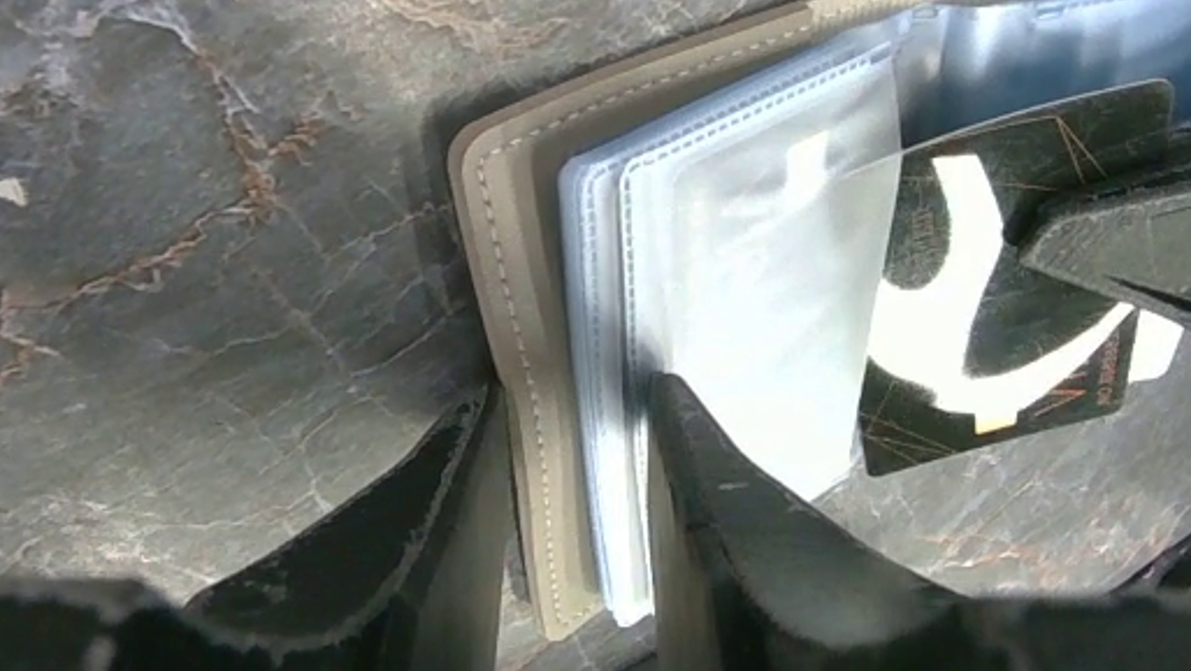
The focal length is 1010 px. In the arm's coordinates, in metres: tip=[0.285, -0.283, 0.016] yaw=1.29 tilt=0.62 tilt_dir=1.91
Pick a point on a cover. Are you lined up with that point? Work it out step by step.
Cover: at (504, 272)
Where the gripper would land if lowered vertically: (574, 397)
Offset right in the picture ≈ -0.010 m
Offset up in the picture ≈ 0.023 m
Picture right, in the arm's axes = (cos(yaw), sin(yaw)) = (cos(1.29), sin(1.29)) = (0.277, 0.961)
Picture up, in the arm's axes = (-sin(yaw), cos(yaw)) = (-0.961, 0.277)
Move = offset right · picture right + offset up · picture up = -0.010 · (0.277, 0.961) + 0.023 · (-0.961, 0.277) = (-0.025, -0.003) m
Goal = tip + move = (0.285, -0.283) + (-0.025, -0.003) = (0.260, -0.286) m
Distance to move = √((-0.025)² + (-0.003)²) = 0.025 m
Lined up (within 0.02 m)? 0.025 ≥ 0.02, so no
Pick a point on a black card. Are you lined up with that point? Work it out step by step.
Black card: at (992, 296)
Where the gripper would land if lowered vertically: (574, 397)
Offset right in the picture ≈ 0.079 m
Offset up in the picture ≈ -0.002 m
Picture right, in the arm's axes = (cos(yaw), sin(yaw)) = (cos(1.29), sin(1.29)) = (0.277, 0.961)
Picture up, in the arm's axes = (-sin(yaw), cos(yaw)) = (-0.961, 0.277)
Move = offset right · picture right + offset up · picture up = 0.079 · (0.277, 0.961) + (-0.002) · (-0.961, 0.277) = (0.024, 0.075) m
Goal = tip + move = (0.285, -0.283) + (0.024, 0.075) = (0.309, -0.208) m
Distance to move = √(0.024² + 0.075²) = 0.079 m
Lined up (within 0.02 m)? 0.079 ≥ 0.02, so no
